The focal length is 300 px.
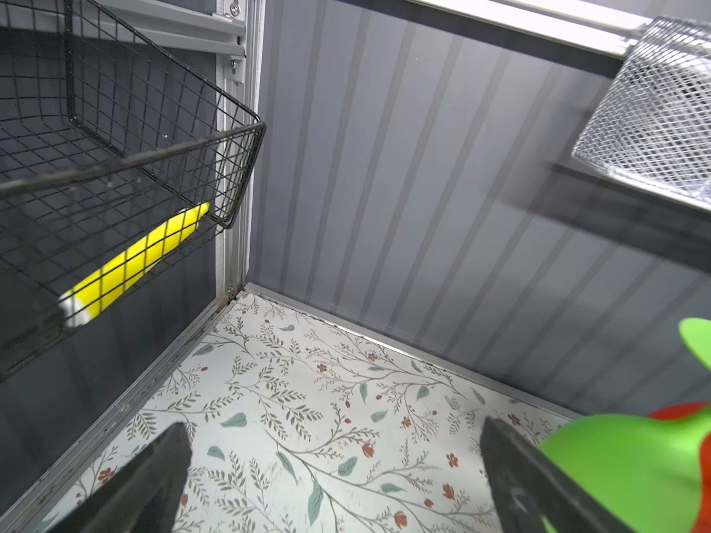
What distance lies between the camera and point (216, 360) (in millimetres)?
426

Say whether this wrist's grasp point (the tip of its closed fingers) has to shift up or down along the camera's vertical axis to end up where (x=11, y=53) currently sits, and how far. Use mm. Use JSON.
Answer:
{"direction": "up", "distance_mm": 178}

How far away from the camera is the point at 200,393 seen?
38.4 centimetres

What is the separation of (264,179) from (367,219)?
0.18 m

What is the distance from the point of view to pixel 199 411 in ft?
1.20

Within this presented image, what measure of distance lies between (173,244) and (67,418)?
313mm

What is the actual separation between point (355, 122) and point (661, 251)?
43.1cm

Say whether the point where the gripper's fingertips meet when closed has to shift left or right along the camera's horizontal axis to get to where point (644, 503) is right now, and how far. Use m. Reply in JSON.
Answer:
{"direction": "right", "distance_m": 0.177}

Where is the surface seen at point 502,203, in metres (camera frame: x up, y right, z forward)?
(0.082, 0.203, 0.430)

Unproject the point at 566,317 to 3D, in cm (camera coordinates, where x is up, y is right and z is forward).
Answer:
(-7.5, 32.7, 48.8)

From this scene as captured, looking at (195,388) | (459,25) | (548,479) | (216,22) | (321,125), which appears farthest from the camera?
(321,125)

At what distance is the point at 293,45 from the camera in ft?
1.29

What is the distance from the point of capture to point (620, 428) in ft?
0.66

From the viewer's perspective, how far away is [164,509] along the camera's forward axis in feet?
0.26

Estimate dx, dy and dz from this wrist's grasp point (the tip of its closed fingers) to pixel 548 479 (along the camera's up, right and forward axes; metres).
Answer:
(0.005, 0.051, -0.023)

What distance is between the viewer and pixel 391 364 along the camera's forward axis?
511 millimetres

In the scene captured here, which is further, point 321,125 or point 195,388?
point 321,125

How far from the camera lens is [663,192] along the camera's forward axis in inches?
10.69

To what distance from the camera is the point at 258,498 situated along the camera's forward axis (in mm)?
315

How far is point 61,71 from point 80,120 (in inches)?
1.29

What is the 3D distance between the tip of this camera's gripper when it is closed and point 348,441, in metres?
0.34

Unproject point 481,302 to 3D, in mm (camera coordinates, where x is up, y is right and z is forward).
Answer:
(-56, 206, 510)

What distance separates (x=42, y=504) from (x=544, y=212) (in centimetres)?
65.0

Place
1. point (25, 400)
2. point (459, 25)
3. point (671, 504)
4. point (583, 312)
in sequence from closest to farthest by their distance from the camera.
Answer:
point (671, 504) < point (25, 400) < point (459, 25) < point (583, 312)

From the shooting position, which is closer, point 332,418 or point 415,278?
point 332,418

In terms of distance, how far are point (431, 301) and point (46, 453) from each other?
53.8 centimetres

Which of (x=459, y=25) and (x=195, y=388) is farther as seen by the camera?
(x=195, y=388)
